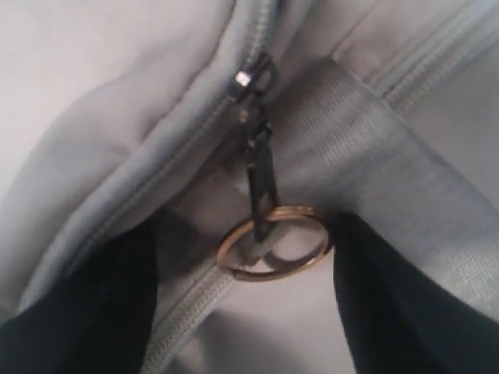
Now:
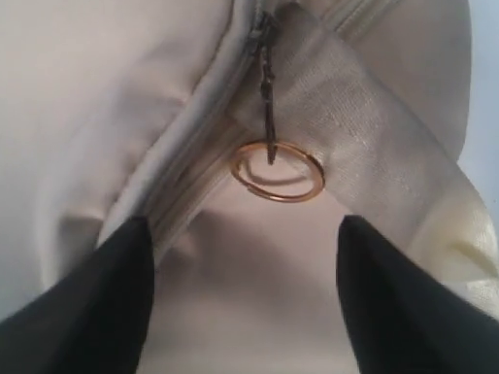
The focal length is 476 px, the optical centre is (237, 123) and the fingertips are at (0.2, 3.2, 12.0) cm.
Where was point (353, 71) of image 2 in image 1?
[406, 150]
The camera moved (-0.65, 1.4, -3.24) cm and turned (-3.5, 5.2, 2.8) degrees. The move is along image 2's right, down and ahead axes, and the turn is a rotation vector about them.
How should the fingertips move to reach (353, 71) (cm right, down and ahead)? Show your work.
Match in image 1: (406, 150)
Lens distortion: small
With the camera's turn undone = (406, 150) rotated by (3.5, -5.2, -2.8) degrees = (359, 114)
Parallax in y = 114 - 71 = 43 px
Pixels from centre = 114 - 123 = -9 px
Depth = (focal length × move down - pixels from centre × move ahead) / parallax = (476 × 1.4 - (-9) × (-3.24)) / 43 = (666.4 - 29.16) / 43 = 637.24 / 43 = 14.8 cm
Right of the camera = (x - centre x) × depth / focal length = (353 - 237) × 14.8 / 476 = 3.6 cm
Down from the camera = (y - centre y) × depth / focal length = (71 - 123) × 14.8 / 476 = -1.6 cm
From the fingertips = (right, down, depth) - fingertips = (3.6, -1.6, 14.8) - (0.2, 3.2, 12.0) = (3.4, -4.8, 2.8) cm
Between the fingers? no
